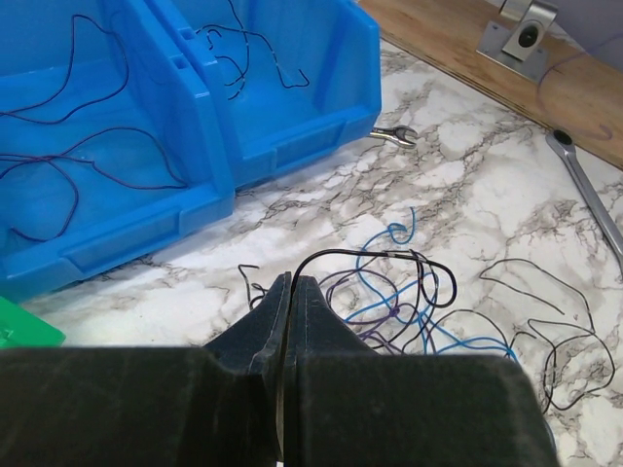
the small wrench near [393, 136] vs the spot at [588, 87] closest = small wrench near [393, 136]
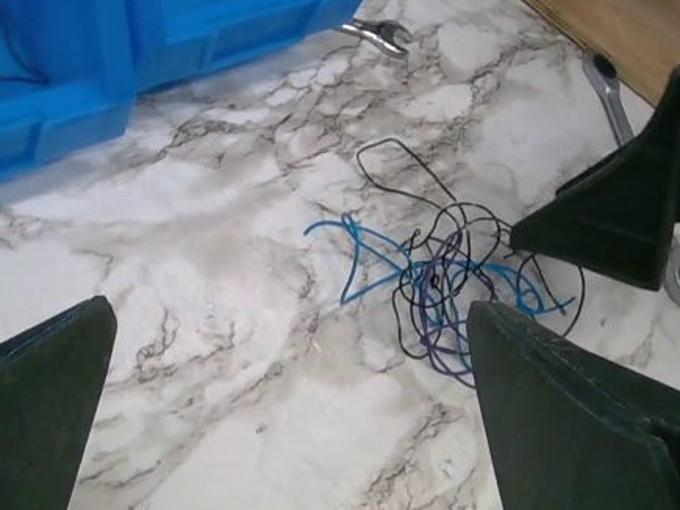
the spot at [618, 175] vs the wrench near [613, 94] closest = spot at [618, 175]
